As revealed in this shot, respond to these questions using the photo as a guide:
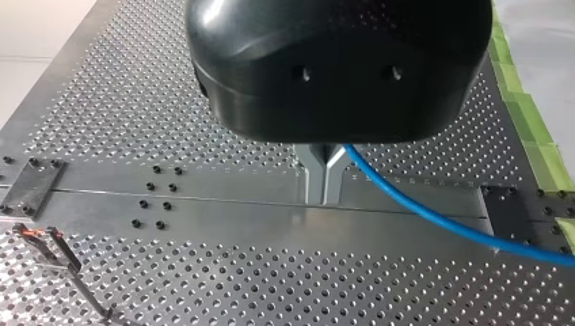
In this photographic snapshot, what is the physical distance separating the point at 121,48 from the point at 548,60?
2.614ft

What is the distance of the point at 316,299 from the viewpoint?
0.463m

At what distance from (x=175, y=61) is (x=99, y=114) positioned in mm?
171

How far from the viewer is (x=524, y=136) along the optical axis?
24.95 inches

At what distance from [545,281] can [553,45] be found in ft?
1.807

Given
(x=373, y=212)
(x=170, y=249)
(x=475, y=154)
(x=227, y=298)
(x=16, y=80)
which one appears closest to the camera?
(x=227, y=298)

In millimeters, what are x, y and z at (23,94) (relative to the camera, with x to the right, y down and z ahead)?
(-1118, -339, 1720)

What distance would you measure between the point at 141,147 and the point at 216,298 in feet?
0.878

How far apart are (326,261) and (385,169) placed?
17.3 cm

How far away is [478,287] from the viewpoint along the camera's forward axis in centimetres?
47.2

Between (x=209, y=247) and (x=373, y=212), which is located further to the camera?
(x=373, y=212)

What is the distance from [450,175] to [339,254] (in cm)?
20.9

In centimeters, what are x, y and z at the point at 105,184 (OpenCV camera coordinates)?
(-25.3, 1.1, 56.0)

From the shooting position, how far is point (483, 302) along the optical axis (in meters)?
0.462

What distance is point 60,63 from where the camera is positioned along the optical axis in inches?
28.76

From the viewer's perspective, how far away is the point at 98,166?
0.580 metres

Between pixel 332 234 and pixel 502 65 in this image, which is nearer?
pixel 332 234

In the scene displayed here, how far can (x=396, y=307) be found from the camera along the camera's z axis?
456 mm

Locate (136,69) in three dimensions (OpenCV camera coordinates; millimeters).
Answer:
(-273, -185, 724)

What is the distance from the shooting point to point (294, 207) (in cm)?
54.1

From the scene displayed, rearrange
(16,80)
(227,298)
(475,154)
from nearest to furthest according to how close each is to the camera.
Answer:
(227,298)
(475,154)
(16,80)

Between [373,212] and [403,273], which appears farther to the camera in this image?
[373,212]

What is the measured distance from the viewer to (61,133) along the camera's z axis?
619mm
